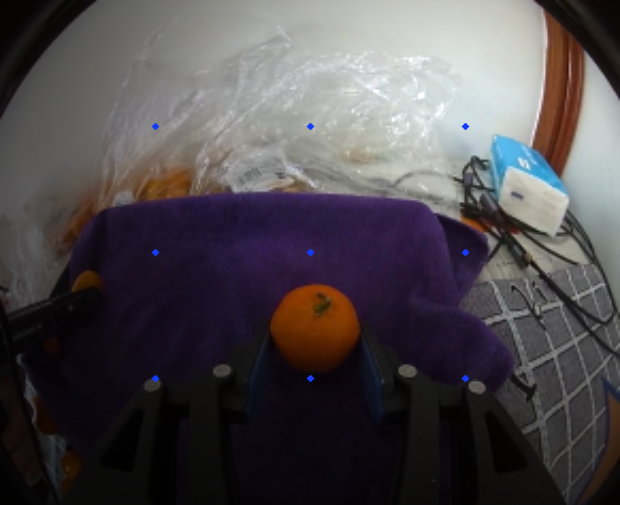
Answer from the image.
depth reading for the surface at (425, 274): 124 mm
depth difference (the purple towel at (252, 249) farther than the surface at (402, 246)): 27 mm
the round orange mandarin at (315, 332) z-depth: 96 mm
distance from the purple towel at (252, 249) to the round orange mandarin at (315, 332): 97 mm
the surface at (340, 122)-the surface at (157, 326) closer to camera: the surface at (157, 326)
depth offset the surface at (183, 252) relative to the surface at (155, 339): 49 mm
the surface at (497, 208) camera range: 168 mm
